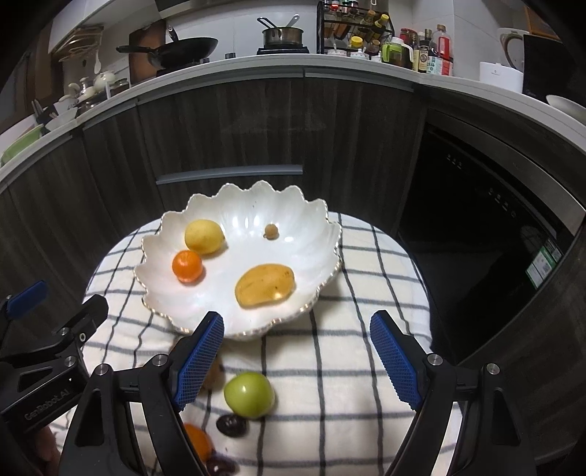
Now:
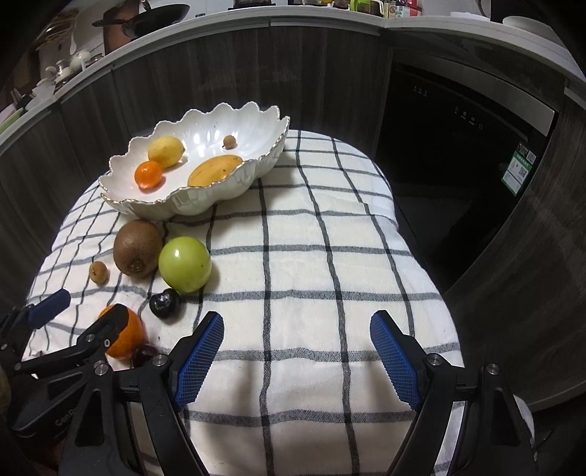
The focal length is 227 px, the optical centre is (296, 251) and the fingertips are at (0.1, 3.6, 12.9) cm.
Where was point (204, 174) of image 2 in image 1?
[254, 289]
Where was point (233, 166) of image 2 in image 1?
[287, 285]
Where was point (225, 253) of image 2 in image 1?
[281, 375]
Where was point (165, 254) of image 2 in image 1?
[232, 389]
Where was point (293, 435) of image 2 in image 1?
out of view
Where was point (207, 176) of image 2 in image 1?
[258, 292]
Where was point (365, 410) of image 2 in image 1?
out of view
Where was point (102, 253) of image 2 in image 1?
[145, 351]
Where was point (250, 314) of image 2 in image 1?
[308, 433]
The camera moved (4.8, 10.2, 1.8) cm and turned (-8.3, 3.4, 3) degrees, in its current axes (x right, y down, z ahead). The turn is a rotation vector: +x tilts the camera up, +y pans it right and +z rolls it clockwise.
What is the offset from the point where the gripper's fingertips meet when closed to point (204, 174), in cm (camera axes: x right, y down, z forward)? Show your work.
Same point in image 1: (254, 289)
Lens distortion: too large to triangulate
Estimated depth: about 24.7 cm
Right of the camera: about -11.2 cm
Down from the camera: about -9.3 cm
Offset = (right, down, depth) - fingertips = (-11.2, -9.3, 24.7) - (0.1, 3.6, 12.9) = (-11.3, -12.9, 11.8) cm
Between the fingers? no
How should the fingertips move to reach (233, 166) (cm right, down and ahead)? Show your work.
Same point in image 1: (287, 285)
Lens distortion: too large to triangulate
Estimated depth: about 25.1 cm
Right of the camera: about -7.5 cm
Down from the camera: about -10.2 cm
Offset = (right, down, depth) - fingertips = (-7.5, -10.2, 25.1) - (0.1, 3.6, 12.9) = (-7.6, -13.8, 12.2) cm
Between the fingers? no
